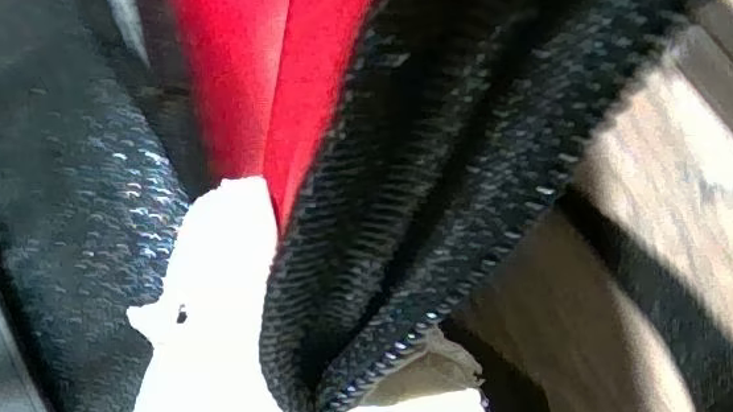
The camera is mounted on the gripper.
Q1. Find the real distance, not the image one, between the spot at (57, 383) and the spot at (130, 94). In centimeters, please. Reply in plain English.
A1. ~8.9 centimetres

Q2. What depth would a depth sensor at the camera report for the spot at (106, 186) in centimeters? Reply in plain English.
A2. 23.7 centimetres from the camera.

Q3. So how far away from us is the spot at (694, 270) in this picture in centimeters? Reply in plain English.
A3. The spot at (694, 270) sits about 37.0 centimetres away.

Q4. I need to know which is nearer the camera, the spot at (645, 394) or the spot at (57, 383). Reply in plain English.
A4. Should be the spot at (57, 383).

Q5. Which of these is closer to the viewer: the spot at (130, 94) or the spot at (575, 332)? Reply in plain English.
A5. the spot at (130, 94)

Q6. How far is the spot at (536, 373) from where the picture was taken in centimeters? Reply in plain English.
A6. Estimated at 36.2 centimetres.

